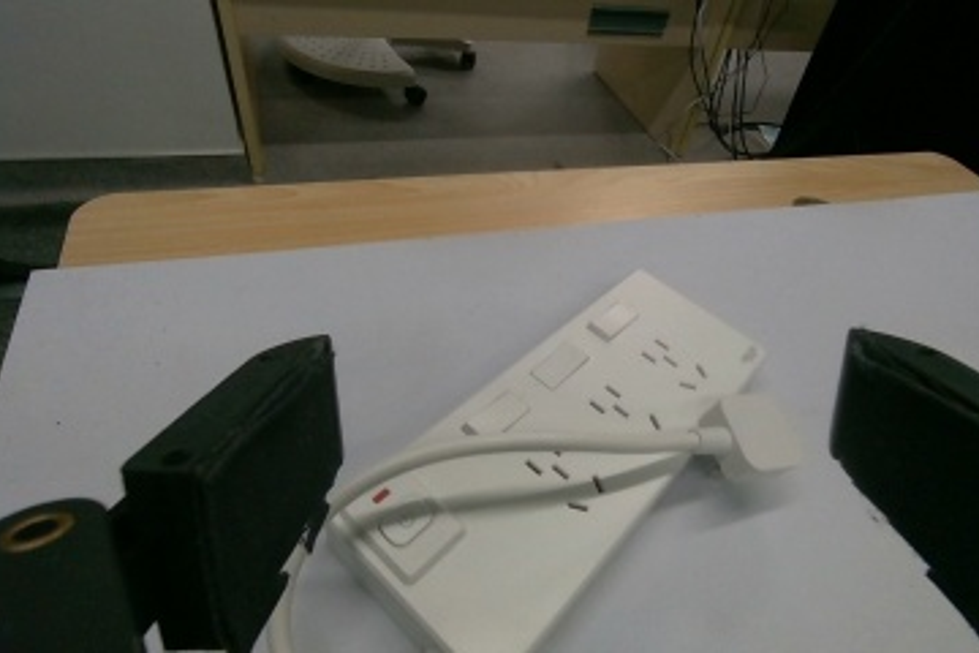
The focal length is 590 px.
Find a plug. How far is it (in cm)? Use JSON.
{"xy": [762, 453], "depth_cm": 24.6}
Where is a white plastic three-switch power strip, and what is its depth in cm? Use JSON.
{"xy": [479, 540], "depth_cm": 21.4}
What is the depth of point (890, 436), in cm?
8.1
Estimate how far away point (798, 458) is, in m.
0.252
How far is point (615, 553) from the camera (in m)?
0.245
